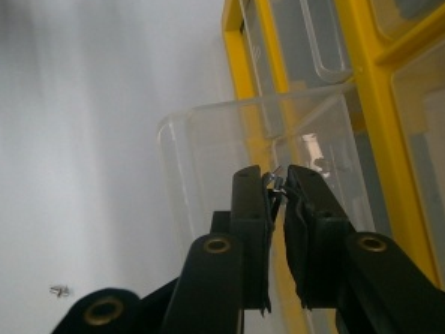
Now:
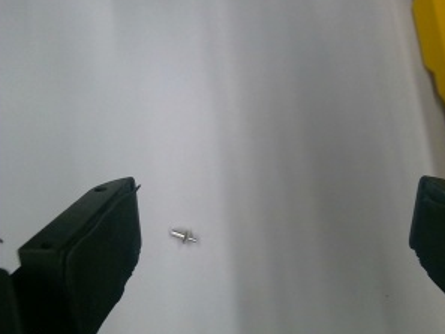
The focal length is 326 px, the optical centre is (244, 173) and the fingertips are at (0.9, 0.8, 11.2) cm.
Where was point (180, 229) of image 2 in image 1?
[56, 287]
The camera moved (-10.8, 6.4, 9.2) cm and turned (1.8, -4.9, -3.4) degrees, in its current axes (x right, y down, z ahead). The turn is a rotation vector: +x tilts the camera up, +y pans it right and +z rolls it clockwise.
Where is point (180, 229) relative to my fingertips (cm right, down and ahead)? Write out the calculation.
In image 1: (56, 287)
Lens distortion: small
With the camera's turn undone = (56, 287) rotated by (-1.8, 4.9, 3.4) degrees = (83, 283)
Shift in x = 83 - 180 = -97 px
Pixels from centre = 83 - 244 = -161 px
Depth = (focal length · move right - pixels from centre · move ahead) / shift = (326 · (-10.8) - (-161) · 9.2) / (-97) = (-3520.8 - (-1481.2)) / (-97) = -2039.6 / (-97) = 21.0 cm
Right of the camera = (x - centre x) · depth / focal length = (180 - 244) · 21.0 / 326 = -4.1 cm
Down from the camera = (y - centre y) · depth / focal length = (229 - 173) · 21.0 / 326 = 3.6 cm
Offset = (right, down, depth) - fingertips = (-4.1, 3.6, 21.0) - (0.9, 0.8, 11.2) = (-5.0, 2.8, 9.8) cm
Would the fingertips close on that exact spot? no
